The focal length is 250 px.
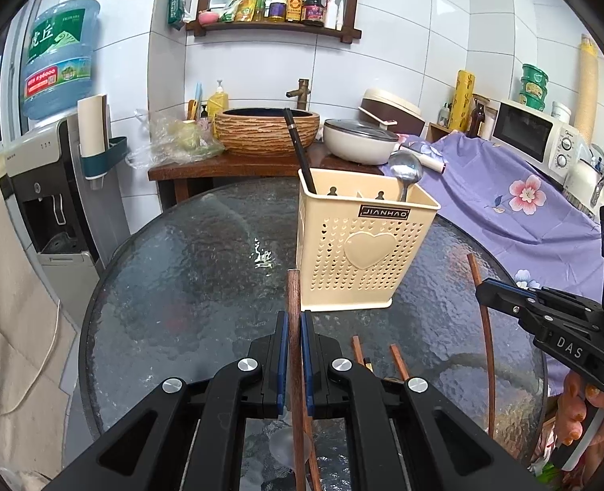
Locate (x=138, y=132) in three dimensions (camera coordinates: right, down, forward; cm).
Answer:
(-53.8, -38.1, 61.9)

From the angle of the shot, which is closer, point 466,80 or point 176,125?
point 176,125

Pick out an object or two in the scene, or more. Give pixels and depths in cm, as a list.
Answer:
- table (177,265): 33.4 cm
- black chopstick (299,153): 23.8 cm
- wooden chopstick (295,305): 12.4 cm
- metal spoon (406,167): 27.1 cm
- cream plastic holder (360,249): 24.1 cm

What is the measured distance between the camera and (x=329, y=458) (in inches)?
6.11

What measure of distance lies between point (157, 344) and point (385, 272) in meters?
0.277

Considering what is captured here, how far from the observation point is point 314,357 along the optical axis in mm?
81

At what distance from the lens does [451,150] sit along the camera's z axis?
0.926m

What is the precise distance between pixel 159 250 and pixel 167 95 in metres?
0.735

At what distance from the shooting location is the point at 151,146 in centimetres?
64.1

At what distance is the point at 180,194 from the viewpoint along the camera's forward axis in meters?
0.746

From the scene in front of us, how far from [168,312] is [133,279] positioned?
9.5 centimetres

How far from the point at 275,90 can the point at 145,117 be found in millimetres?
608

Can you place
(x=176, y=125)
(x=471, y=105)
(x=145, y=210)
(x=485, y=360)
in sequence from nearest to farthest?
(x=485, y=360) < (x=176, y=125) < (x=145, y=210) < (x=471, y=105)

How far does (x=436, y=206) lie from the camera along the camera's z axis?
0.717 feet

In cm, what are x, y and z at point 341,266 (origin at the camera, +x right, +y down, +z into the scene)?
(4.2, 2.2, 25.7)

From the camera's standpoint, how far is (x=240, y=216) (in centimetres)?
46.2

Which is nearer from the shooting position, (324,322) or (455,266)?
(324,322)

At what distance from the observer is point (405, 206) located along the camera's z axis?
0.212 metres
